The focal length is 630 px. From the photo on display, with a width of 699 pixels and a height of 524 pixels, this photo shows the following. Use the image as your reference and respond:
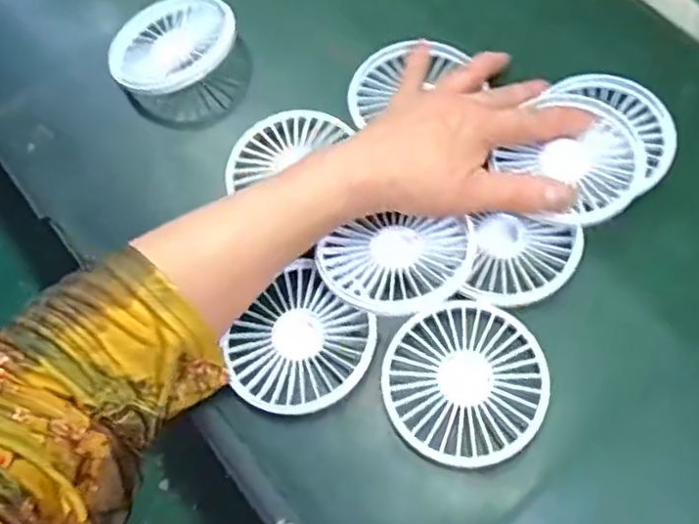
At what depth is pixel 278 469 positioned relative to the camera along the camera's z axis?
1.119 feet

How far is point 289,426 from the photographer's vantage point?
34.7 cm

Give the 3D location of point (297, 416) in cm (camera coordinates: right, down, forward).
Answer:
(-2.8, 8.4, 34.6)

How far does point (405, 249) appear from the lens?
359mm

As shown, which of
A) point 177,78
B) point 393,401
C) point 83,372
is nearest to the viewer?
point 83,372

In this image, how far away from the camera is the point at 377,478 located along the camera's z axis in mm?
330

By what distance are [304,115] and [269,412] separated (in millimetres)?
189

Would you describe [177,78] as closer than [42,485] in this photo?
No

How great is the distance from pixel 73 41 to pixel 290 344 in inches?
11.82

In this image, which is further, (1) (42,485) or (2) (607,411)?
(2) (607,411)

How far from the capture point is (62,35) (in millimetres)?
485

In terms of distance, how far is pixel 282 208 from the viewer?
0.317 m

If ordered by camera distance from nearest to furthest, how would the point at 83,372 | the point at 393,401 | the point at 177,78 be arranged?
the point at 83,372, the point at 393,401, the point at 177,78

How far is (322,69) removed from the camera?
0.492 metres

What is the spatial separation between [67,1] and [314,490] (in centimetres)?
41.0

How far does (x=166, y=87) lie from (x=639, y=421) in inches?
13.97

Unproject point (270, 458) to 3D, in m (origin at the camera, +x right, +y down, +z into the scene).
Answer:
(-0.042, 0.106, 0.343)

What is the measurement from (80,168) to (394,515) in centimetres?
31.4

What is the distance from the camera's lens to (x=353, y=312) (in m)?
0.363

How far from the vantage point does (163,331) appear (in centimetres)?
31.6

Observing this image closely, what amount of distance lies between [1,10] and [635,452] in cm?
53.2

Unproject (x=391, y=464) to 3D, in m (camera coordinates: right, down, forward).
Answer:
(0.022, 0.106, 0.331)
